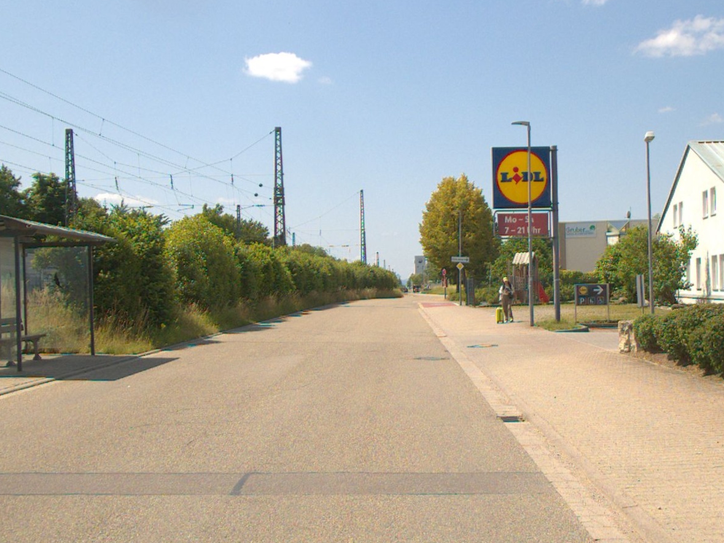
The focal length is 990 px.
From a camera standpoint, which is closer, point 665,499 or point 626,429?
point 665,499

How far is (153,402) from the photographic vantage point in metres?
13.9

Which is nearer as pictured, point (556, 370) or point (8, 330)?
point (556, 370)

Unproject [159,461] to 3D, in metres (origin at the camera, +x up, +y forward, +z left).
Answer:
(-1.66, 9.19, 1.86)

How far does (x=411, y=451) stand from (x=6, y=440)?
4.29 metres

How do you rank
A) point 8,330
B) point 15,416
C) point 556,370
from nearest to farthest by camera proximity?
point 15,416 → point 556,370 → point 8,330

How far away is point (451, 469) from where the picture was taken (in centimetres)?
864

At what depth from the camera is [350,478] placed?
327 inches

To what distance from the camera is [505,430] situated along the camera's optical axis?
439 inches

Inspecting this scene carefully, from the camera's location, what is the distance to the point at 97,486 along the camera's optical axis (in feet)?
26.7

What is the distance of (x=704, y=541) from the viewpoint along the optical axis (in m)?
5.95

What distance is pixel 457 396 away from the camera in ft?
47.8

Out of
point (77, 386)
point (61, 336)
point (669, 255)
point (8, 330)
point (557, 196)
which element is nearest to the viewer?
point (77, 386)

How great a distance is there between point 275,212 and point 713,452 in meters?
67.5

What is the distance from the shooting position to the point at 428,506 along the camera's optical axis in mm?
7210

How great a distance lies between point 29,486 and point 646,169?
2849cm

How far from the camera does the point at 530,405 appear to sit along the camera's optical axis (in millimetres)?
13108

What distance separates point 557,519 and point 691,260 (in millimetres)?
41885

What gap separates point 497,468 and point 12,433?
18.3ft

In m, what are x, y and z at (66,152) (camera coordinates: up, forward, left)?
(8.60, 76.45, 22.41)

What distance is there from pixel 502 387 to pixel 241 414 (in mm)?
4716

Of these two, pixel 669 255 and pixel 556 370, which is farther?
pixel 669 255

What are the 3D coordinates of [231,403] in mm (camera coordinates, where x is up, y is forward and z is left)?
(-1740, 13787, 1792)
